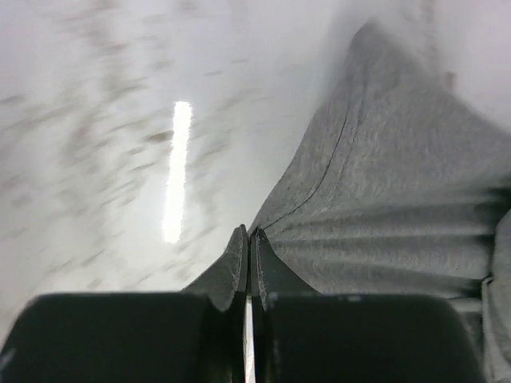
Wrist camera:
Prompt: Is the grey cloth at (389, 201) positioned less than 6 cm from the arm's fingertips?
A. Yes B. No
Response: B. No

